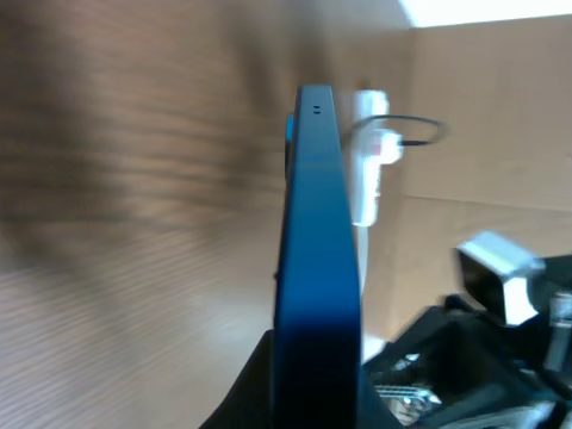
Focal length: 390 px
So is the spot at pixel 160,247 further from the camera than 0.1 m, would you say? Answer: yes
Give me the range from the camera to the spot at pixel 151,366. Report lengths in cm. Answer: approx. 25.3 cm
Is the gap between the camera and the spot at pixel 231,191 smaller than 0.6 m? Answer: yes
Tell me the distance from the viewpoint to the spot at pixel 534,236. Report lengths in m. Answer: approx. 0.840 m
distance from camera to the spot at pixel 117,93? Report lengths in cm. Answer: approx. 20.6 cm
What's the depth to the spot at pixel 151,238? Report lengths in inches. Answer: approx. 9.5 in
